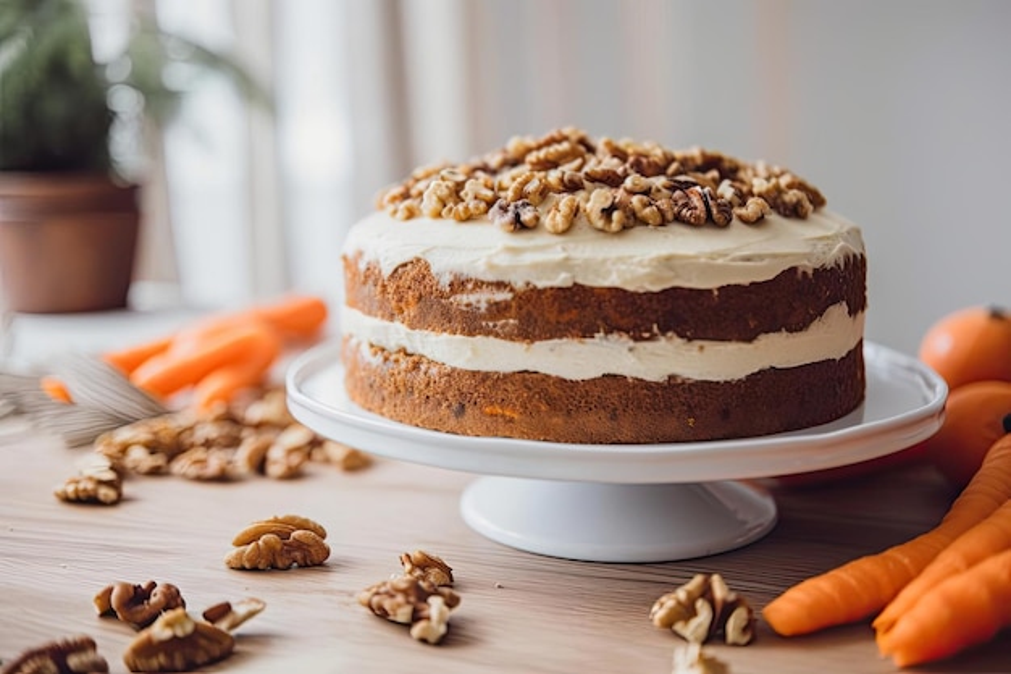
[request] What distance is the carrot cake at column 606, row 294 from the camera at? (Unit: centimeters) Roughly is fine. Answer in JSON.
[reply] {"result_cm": 66}
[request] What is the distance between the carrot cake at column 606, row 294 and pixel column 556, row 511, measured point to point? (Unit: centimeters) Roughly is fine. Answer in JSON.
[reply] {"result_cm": 10}
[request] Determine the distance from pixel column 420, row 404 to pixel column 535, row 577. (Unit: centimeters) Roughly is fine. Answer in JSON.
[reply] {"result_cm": 8}
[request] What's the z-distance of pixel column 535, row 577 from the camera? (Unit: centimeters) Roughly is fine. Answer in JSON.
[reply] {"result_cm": 68}
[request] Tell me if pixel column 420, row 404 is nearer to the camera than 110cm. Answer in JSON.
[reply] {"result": true}
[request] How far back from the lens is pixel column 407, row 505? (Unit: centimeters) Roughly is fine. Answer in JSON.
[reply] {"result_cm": 77}
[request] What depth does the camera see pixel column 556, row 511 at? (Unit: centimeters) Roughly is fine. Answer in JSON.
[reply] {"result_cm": 72}
